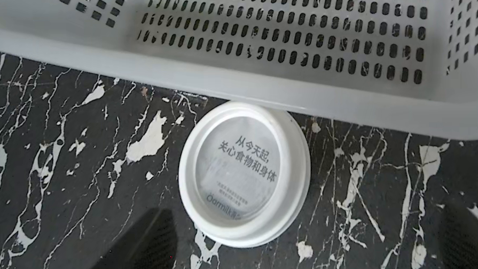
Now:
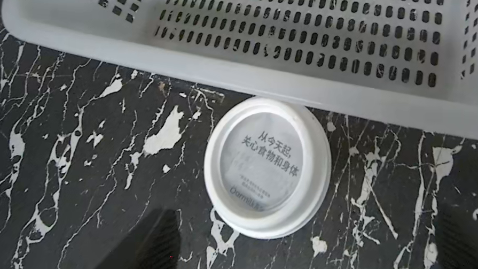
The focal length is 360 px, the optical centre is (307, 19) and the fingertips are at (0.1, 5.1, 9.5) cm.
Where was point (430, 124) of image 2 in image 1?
[409, 125]
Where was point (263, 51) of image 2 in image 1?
[246, 52]
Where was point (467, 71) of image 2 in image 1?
[452, 67]
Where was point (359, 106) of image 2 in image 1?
[336, 108]
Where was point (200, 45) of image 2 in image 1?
[182, 48]
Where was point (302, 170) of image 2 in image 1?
[279, 176]
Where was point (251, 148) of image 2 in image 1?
[228, 153]
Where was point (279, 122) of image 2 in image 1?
[256, 126]
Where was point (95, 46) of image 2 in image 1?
[71, 53]
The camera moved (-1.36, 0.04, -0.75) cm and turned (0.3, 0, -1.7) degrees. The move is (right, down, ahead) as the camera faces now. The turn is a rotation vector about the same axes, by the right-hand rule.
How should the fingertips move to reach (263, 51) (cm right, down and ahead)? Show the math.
In image 1: (246, 52)
Lens distortion: small
Corrected for the turn = (246, 52) rotated by (-0.3, 0, 1.7) degrees = (245, 52)
Shift in x = 245 − 263 = -18 px
Pixels from centre = 245 − 307 = -62 px
Depth = (focal length × move right − pixels from centre × move ahead) ÷ shift = (360 × (-1.36) − (-62) × (-0.75)) ÷ (-18) = (-489.6 − 46.5) ÷ (-18) = -536.1 ÷ (-18) = 29.8 cm
Right of the camera ≈ -3.7 cm
Down from the camera ≈ 2.4 cm
Offset = (right, down, depth) − fingertips = (-3.7, 2.4, 29.8) − (0.1, 5.1, 9.5) = (-3.8, -2.7, 20.3) cm
If I closed now, would that point be between the fingertips? no
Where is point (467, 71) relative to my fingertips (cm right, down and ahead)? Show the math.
In image 1: (452, 67)
Lens distortion: small
Corrected for the turn = (452, 67) rotated by (-0.3, 0, 1.7) degrees = (451, 73)
Shift in x = 451 − 467 = -16 px
Pixels from centre = 451 − 307 = 144 px
Depth = (focal length × move right − pixels from centre × move ahead) ÷ shift = (360 × (-1.36) − 144 × (-0.75)) ÷ (-16) = (-489.6 − (-108)) ÷ (-16) = -381.6 ÷ (-16) = 23.9 cm
Right of the camera ≈ 10.7 cm
Down from the camera ≈ 3.3 cm
Offset = (right, down, depth) − fingertips = (10.7, 3.3, 23.9) − (0.1, 5.1, 9.5) = (10.6, -1.8, 14.4) cm
If I closed now, would that point be between the fingertips? no
